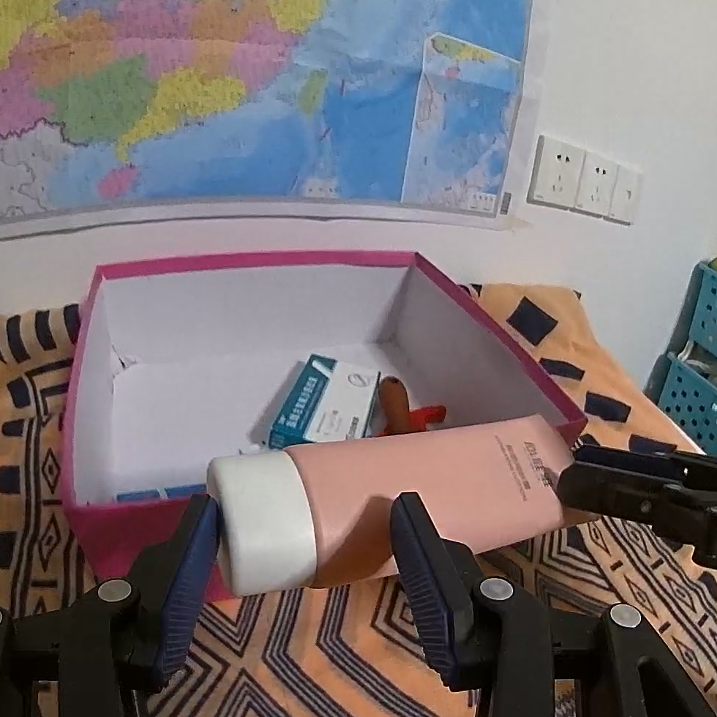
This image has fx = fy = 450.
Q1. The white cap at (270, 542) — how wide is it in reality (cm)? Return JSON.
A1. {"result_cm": 2.3}

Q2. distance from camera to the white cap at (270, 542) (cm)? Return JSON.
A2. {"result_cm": 11.2}

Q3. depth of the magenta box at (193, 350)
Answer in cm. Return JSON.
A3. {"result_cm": 40.6}

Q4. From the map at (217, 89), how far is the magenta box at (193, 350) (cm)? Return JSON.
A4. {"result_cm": 23.8}

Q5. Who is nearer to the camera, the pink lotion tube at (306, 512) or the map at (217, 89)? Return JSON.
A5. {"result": "pink lotion tube"}

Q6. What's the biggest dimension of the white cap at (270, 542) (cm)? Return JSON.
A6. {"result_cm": 3.9}

